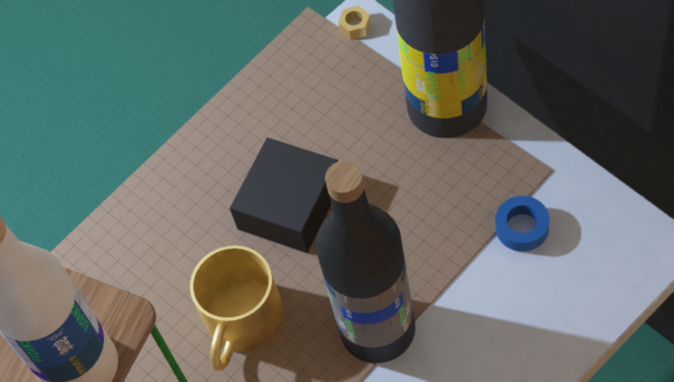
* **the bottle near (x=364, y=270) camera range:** 117 centimetres.
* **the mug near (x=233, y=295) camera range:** 139 centimetres.
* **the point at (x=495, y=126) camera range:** 146 centimetres.
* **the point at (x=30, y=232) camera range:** 221 centimetres.
